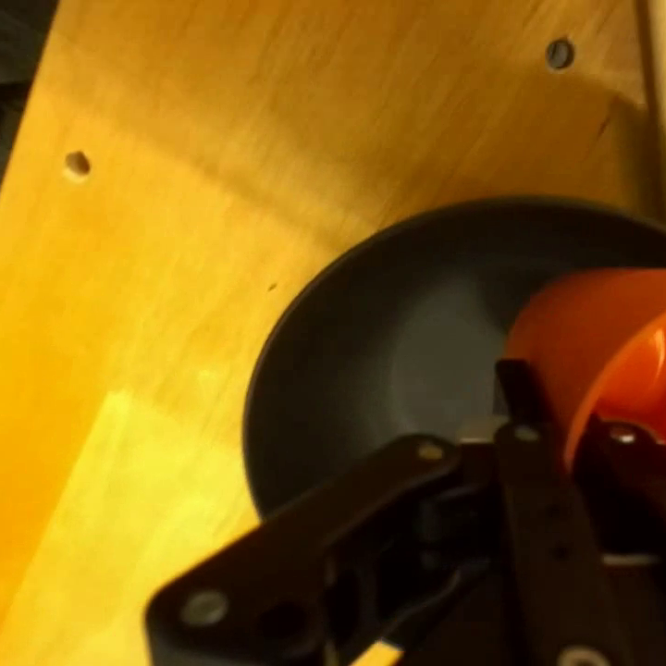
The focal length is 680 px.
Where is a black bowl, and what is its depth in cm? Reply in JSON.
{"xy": [421, 362], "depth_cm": 26.9}
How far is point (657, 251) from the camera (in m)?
0.18
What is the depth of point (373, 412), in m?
0.27
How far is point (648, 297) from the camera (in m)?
0.14
